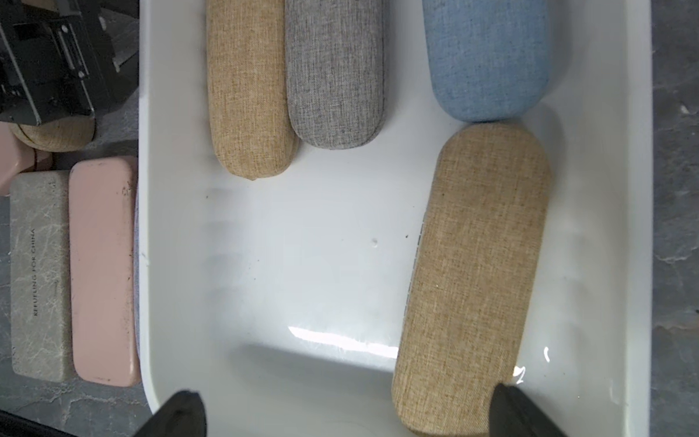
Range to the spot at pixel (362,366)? 26.1 cm
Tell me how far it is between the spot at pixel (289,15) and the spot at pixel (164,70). 8.1 cm
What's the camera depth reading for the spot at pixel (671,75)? 19.5 cm
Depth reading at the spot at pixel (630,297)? 15.0 cm
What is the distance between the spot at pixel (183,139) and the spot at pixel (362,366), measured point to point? 17.6 cm
